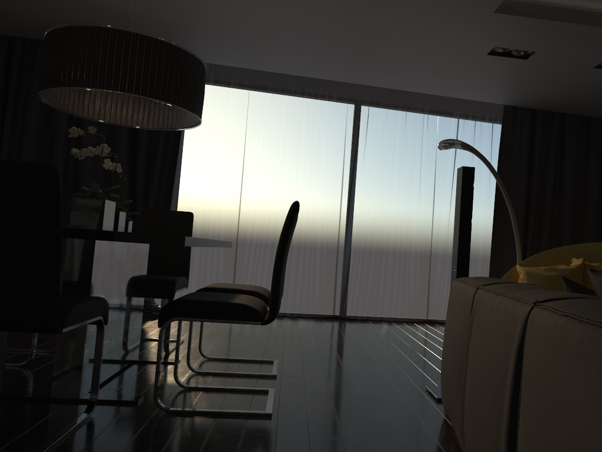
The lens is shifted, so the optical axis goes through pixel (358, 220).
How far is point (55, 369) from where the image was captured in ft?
7.49

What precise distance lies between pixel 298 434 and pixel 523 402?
1221 mm

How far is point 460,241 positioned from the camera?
2.86m

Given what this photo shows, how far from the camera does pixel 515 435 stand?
1.19 m

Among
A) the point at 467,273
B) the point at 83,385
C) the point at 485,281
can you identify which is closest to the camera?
the point at 485,281

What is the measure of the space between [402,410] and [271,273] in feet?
10.8

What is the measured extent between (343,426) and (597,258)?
3.25 meters

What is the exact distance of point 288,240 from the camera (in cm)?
237

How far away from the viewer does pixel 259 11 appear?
3891 mm

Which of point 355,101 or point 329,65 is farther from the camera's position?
point 355,101

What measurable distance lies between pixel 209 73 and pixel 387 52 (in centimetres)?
211

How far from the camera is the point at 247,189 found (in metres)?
5.56

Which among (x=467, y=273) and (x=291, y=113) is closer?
(x=467, y=273)

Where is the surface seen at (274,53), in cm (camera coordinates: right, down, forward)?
(-76, -152, 471)

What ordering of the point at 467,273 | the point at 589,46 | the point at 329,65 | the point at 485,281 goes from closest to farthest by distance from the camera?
the point at 485,281 → the point at 467,273 → the point at 589,46 → the point at 329,65

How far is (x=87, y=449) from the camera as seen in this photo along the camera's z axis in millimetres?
1790

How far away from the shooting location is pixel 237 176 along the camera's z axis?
556cm

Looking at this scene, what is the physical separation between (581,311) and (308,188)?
489 cm

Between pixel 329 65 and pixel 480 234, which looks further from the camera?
pixel 480 234

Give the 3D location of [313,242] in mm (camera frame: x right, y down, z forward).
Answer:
(-493, 234, 5689)

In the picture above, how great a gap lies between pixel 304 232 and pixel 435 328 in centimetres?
176

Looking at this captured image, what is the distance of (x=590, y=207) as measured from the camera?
238 inches

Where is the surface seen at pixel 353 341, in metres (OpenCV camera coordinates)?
(-0.04, 1.02, 4.39)
